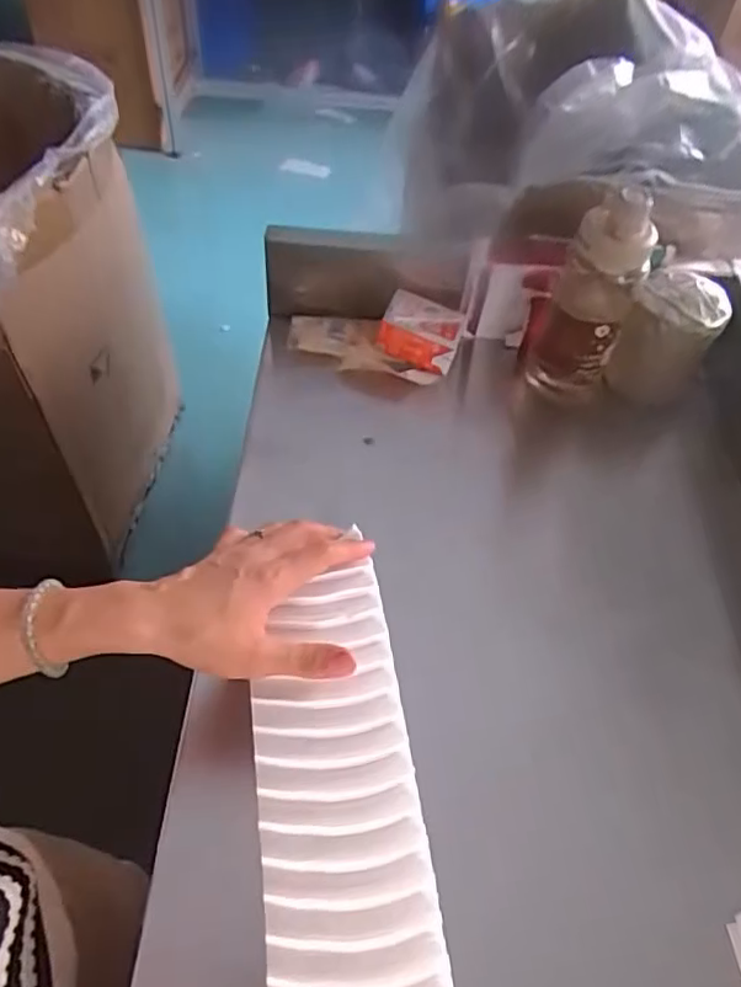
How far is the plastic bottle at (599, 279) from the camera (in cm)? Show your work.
Opposite edges: (641, 188), (549, 395)
Actual size: about 22.5 cm
Apparent size = sqrt((641 - 549)^2 + (395 - 188)^2) = 227 px
Focal length: about 700 px
Depth = focal length * actual size / apparent size = 700 * 22.5 / 227 = 69.4 cm
